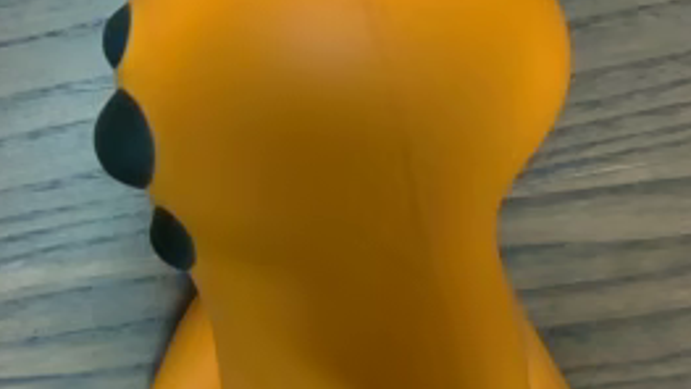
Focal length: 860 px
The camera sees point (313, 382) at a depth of 4 in.
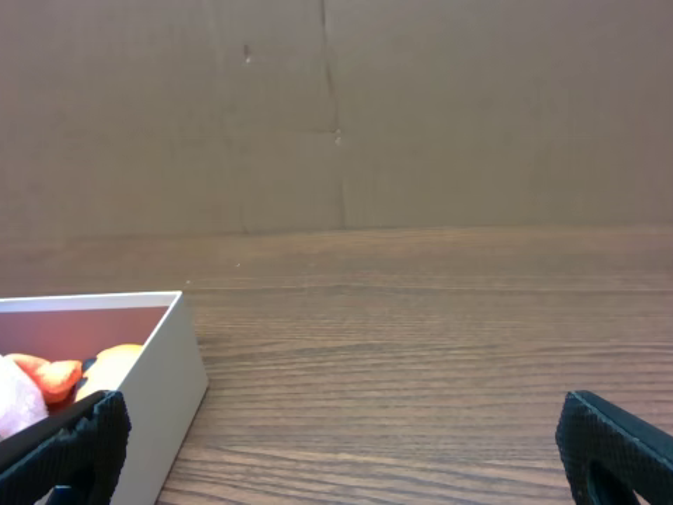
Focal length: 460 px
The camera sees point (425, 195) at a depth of 24 in.
